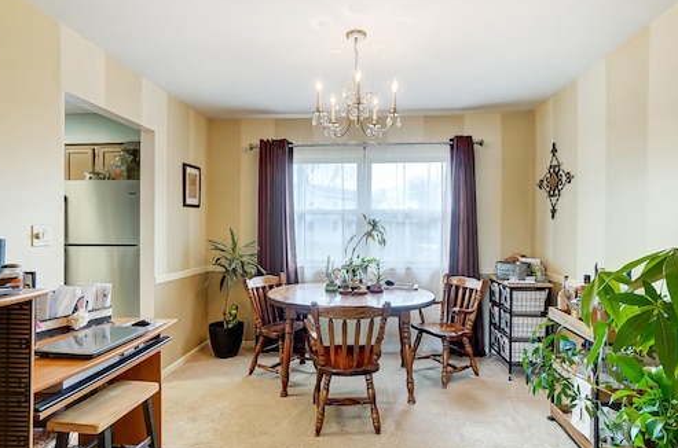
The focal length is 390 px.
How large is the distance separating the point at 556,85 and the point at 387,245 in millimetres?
2172

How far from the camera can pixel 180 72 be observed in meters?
3.23

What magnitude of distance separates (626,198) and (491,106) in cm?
177

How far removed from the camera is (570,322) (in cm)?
237

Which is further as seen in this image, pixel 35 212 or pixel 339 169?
pixel 339 169

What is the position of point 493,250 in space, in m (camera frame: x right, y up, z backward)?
(1.68, -0.30, -4.18)

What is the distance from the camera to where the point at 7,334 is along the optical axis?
1.37 m

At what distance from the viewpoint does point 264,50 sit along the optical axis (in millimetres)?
2796

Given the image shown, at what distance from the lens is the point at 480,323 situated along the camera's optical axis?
13.1ft

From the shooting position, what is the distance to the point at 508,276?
3747mm

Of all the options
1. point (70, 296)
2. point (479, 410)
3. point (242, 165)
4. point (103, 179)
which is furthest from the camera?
point (242, 165)

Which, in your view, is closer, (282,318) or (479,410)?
(479,410)

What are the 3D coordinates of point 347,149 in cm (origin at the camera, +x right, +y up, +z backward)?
(10, 81, -433)

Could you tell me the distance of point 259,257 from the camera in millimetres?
4322

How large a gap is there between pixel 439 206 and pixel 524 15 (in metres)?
2.18

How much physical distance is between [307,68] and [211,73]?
2.62ft

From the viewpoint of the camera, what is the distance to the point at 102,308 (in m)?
2.32

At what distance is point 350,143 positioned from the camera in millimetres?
4298

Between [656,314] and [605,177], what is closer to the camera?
[656,314]

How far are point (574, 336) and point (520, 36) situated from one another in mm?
1930

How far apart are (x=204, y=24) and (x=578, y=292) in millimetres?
2901

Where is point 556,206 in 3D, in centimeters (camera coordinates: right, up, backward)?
(206, 16, -364)

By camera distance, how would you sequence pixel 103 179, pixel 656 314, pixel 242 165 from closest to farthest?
pixel 656 314 → pixel 103 179 → pixel 242 165
